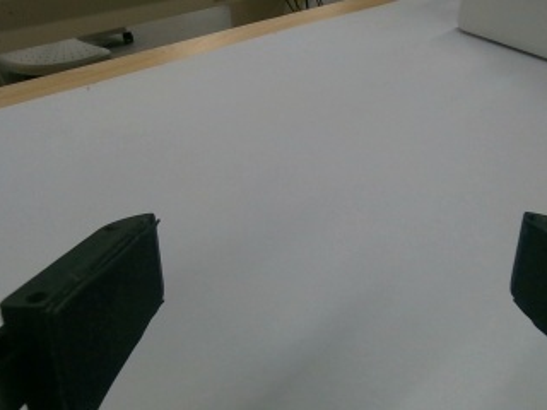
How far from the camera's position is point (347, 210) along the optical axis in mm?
221

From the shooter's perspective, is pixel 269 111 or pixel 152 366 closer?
pixel 152 366

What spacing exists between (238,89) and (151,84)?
3.23 inches

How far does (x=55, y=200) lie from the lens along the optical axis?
0.787 feet

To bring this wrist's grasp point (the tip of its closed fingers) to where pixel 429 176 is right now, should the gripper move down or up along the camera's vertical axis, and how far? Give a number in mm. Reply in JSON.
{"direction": "up", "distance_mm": 26}

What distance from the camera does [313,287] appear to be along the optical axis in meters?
0.184

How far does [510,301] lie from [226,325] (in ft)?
0.447

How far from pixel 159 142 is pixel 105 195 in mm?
61

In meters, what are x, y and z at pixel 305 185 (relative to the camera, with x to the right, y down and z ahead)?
(0.021, -0.013, 0.239)

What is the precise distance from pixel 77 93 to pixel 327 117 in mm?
222

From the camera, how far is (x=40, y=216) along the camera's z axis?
23.1cm

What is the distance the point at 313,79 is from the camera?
34.2 cm

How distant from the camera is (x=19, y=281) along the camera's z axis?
0.647ft

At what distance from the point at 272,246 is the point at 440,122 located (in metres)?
0.178

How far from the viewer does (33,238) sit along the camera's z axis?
218mm

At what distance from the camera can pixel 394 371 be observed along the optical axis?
0.152m

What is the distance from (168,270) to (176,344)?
1.65 inches

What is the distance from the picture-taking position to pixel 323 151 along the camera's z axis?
0.264m

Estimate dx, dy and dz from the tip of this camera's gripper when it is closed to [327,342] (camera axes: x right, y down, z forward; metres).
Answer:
(0.007, 0.054, 0.051)

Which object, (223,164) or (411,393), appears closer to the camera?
(411,393)

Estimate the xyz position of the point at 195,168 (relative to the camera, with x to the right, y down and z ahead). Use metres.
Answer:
(-0.052, -0.025, 0.257)

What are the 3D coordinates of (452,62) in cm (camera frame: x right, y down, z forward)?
(17.9, -14.3, 35.9)

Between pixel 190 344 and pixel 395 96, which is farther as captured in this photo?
pixel 395 96

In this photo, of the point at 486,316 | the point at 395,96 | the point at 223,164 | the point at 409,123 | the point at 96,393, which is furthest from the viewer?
the point at 395,96

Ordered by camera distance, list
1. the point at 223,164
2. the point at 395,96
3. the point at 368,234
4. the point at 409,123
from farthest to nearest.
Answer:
the point at 395,96 → the point at 409,123 → the point at 223,164 → the point at 368,234

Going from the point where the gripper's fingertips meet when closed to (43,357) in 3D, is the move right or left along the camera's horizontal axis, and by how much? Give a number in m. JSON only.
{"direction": "left", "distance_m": 0.053}

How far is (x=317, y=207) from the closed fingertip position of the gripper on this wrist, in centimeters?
11.2
